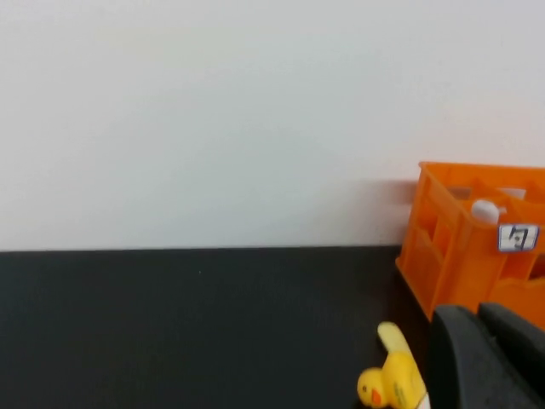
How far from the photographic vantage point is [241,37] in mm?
499

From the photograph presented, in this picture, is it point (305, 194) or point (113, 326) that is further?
point (305, 194)

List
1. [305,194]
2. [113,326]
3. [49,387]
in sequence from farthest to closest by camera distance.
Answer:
1. [305,194]
2. [113,326]
3. [49,387]

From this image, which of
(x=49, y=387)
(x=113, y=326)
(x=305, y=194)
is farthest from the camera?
(x=305, y=194)

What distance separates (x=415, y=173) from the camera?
0.61 meters

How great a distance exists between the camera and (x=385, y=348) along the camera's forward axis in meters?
0.49

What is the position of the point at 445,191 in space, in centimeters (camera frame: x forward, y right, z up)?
(49.7, 17.0, 2.0)

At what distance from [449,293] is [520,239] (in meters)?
0.09

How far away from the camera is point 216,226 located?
61.0cm

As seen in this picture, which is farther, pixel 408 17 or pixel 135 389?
pixel 408 17

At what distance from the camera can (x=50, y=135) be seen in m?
0.52

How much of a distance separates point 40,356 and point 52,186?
0.19 meters

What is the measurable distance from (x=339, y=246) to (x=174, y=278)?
0.705 ft

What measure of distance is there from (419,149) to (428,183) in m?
0.07

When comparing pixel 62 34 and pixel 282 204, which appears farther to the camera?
pixel 282 204

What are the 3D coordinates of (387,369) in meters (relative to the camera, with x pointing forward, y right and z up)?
(0.417, 0.095, -0.127)

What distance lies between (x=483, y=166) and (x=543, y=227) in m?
0.13

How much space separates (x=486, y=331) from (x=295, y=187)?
504mm

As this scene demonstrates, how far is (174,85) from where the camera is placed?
0.51 meters

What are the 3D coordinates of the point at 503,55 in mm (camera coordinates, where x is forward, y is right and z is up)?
(552, 249, 166)

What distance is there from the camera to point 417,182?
621 millimetres

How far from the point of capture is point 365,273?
1.984ft

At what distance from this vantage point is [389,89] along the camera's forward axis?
55.1 centimetres
